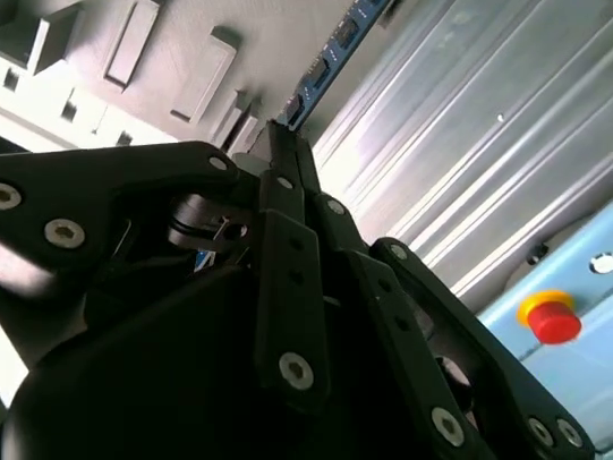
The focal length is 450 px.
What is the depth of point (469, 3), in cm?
24.6
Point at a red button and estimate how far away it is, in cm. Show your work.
Position in the image: (553, 323)
Edges: (543, 304), (566, 342)
Span in pixels = √((566 - 543)² + (342 - 304)²) = 44 px
Physical span ≈ 2.9 cm
Depth = focal length · physical span / span in pixels = 450 · 2.9 / 44 = 29.7 cm
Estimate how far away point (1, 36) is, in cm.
24.1
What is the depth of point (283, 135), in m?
0.164
